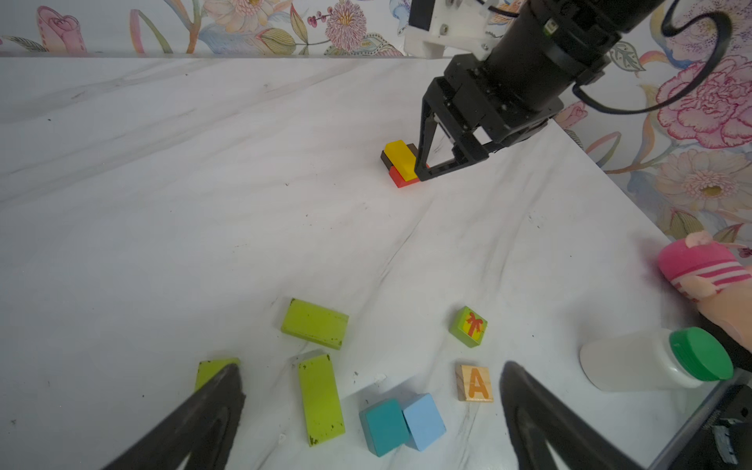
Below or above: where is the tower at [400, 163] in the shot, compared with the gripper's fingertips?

The tower at [400, 163] appears above the gripper's fingertips in the shot.

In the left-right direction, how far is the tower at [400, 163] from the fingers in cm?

That's 4.4 cm to the right.

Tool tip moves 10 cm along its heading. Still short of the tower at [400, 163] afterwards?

yes

